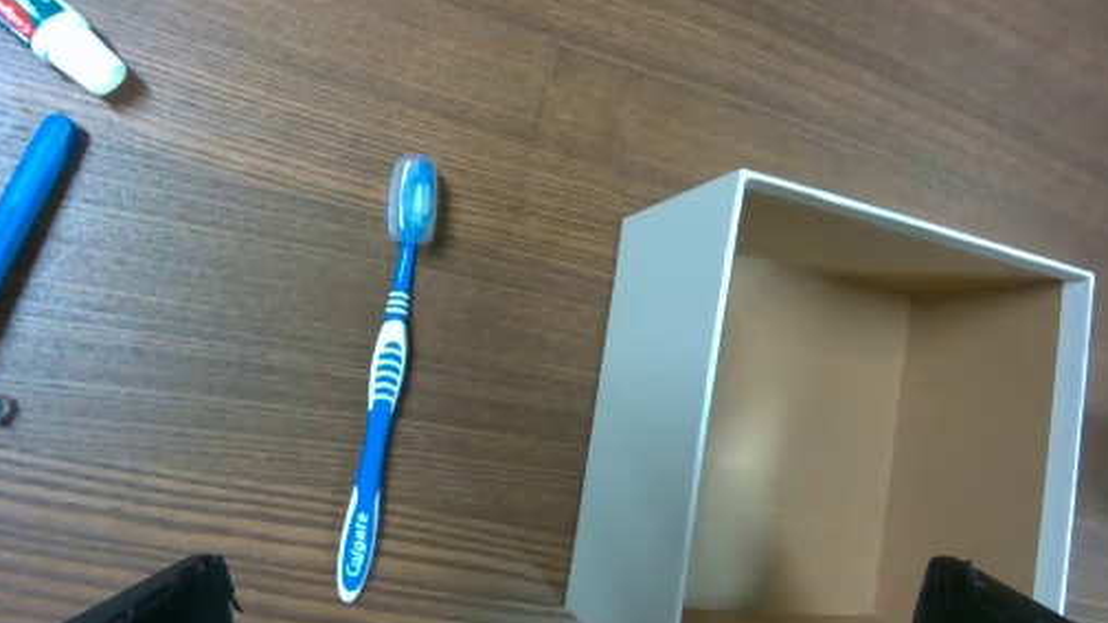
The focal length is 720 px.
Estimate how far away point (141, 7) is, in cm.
27.5
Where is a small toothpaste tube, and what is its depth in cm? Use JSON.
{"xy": [42, 27], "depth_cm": 24.5}
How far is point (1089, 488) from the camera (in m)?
0.451
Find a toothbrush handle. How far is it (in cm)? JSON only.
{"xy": [389, 352], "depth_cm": 29.1}
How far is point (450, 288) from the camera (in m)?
0.314
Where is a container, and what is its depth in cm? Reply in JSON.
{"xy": [848, 356], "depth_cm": 38.6}
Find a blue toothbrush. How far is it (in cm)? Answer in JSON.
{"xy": [413, 202], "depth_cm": 28.6}
